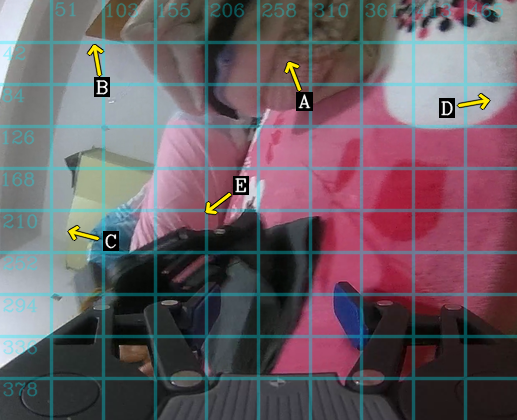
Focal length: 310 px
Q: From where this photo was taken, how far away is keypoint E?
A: Around 92.4 centimetres.
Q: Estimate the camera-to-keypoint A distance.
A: 24.4 centimetres or so.
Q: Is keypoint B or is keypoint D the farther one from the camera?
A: Keypoint B is further.
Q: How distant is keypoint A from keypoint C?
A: Somewhere around 259.7 centimetres.
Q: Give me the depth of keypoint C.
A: It's 227.1 centimetres away.
